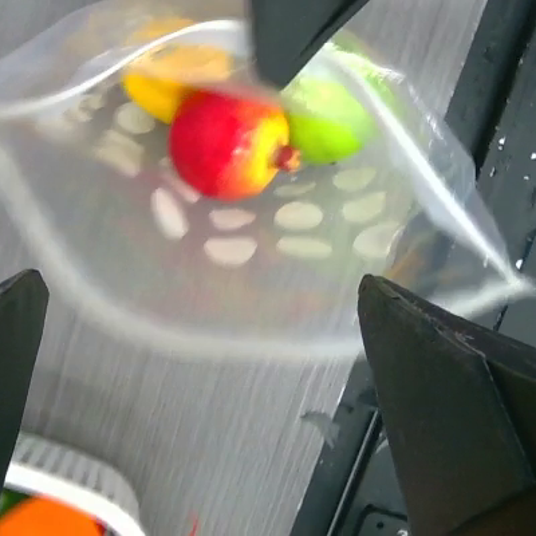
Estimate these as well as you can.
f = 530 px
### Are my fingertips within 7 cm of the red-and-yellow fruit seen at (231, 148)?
nope

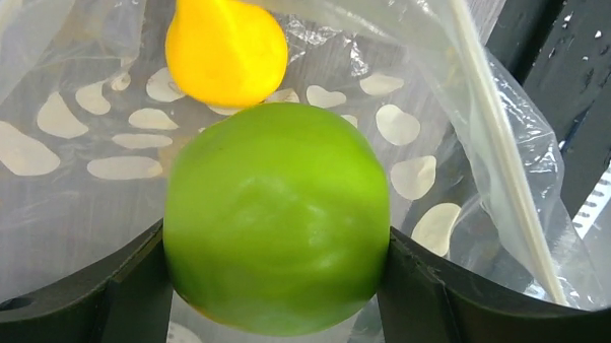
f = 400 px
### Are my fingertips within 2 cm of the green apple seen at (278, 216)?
nope

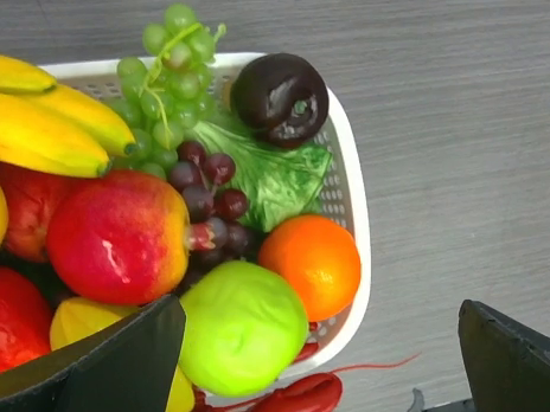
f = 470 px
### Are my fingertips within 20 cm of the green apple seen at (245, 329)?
yep

